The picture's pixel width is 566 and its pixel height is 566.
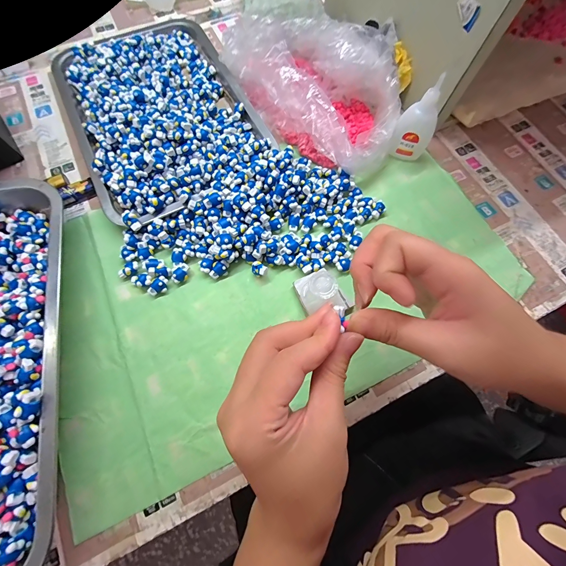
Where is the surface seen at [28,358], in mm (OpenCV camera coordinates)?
(-211, 63, 230)

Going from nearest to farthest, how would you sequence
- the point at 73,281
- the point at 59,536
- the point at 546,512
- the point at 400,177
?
1. the point at 546,512
2. the point at 59,536
3. the point at 73,281
4. the point at 400,177

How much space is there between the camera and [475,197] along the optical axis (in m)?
0.337

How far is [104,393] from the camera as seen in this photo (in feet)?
0.845

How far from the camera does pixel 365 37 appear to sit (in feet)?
1.072

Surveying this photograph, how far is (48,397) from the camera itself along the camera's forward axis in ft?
0.715

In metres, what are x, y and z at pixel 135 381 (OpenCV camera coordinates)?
(-0.138, 0.092, 0.261)

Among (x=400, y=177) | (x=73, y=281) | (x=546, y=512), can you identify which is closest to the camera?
(x=546, y=512)

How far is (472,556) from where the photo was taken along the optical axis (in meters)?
0.143

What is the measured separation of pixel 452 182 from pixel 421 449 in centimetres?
30.8

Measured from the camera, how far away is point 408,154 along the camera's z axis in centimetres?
34.5

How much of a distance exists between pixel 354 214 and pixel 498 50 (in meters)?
0.348

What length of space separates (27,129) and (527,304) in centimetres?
63.3

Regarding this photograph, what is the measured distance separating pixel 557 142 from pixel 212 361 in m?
0.508

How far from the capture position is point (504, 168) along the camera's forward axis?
1.156ft

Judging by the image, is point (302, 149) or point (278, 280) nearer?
point (278, 280)

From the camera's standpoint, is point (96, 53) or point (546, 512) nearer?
point (546, 512)

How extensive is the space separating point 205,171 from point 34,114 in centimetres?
27.5

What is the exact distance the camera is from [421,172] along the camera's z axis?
0.350 meters

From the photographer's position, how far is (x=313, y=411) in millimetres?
150

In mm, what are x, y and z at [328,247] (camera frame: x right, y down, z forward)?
(50, -39, 305)

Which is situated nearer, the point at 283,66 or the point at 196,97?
the point at 283,66

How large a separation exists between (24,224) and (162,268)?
156 mm
